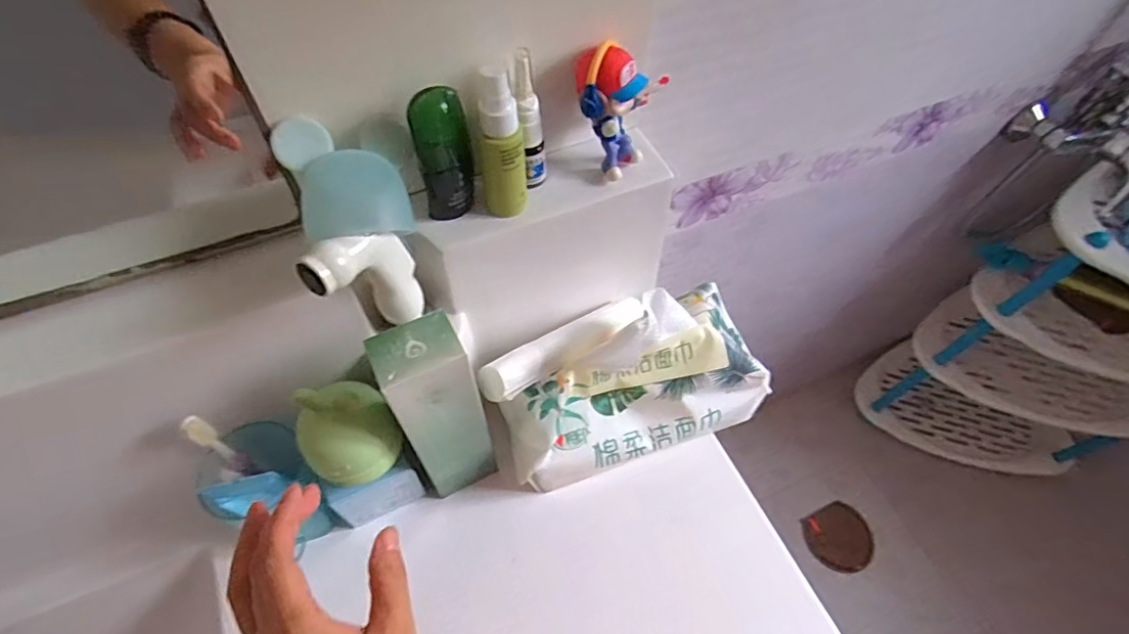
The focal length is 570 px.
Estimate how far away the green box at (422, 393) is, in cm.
41.8
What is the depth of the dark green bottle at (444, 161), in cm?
35.9
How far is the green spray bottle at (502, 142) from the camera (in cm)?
35.7
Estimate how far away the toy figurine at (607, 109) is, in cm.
38.9
